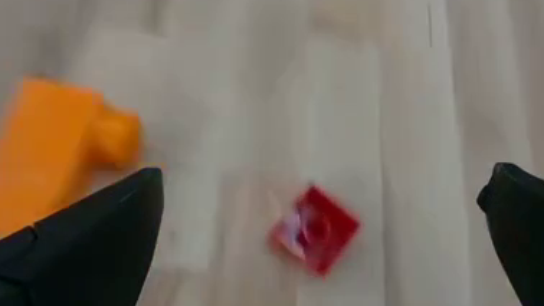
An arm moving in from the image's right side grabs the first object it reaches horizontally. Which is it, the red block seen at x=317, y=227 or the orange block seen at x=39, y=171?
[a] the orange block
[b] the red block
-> [b] the red block
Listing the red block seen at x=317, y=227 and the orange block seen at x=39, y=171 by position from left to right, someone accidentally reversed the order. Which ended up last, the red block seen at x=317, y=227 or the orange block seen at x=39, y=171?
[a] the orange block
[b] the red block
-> [a] the orange block
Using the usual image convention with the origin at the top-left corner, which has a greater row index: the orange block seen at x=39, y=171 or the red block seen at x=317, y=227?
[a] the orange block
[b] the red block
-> [b] the red block
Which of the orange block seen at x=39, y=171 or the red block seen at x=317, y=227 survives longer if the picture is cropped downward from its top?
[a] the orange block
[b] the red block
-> [b] the red block
